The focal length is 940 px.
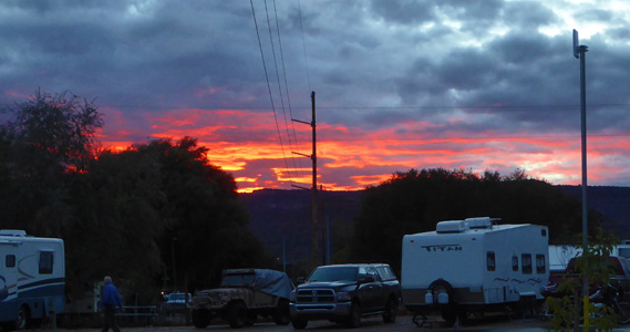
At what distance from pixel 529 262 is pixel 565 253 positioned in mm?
21730

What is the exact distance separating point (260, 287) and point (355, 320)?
420 centimetres

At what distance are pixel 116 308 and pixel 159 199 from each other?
23410 millimetres

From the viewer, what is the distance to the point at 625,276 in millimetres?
29189

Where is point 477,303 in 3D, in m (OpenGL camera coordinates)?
(4.50, -3.81, -26.12)

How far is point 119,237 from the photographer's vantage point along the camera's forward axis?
4180cm

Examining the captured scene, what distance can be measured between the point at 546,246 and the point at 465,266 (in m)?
5.63

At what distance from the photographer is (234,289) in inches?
1177

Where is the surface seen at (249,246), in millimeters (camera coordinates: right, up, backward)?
(-4936, -6064, -71057)

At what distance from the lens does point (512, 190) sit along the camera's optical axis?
242 ft

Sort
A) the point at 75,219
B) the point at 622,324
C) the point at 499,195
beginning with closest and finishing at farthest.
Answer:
the point at 622,324 → the point at 75,219 → the point at 499,195

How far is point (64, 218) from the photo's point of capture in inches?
1548

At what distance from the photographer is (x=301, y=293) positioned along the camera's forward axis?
27.6m

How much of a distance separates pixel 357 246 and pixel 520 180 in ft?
47.8

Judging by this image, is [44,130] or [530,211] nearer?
[44,130]

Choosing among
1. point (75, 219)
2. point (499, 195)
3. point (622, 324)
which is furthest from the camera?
point (499, 195)

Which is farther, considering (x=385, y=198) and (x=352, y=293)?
(x=385, y=198)

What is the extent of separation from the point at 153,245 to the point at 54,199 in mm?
6650

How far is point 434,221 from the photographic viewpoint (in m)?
70.8

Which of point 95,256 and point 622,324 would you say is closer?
point 622,324

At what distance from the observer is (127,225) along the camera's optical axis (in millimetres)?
43764

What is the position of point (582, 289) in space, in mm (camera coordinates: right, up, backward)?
(2888, -1331, -10206)

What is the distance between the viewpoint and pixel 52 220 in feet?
130
